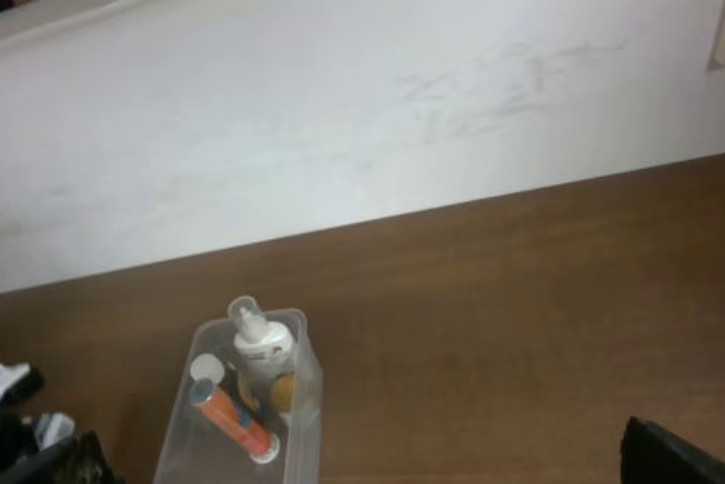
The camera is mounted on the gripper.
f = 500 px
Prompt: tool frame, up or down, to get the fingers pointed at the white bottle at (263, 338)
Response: Move down.

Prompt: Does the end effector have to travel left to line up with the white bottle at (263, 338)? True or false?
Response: true

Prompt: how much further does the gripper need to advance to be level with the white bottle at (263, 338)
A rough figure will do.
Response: Estimated 38 centimeters.

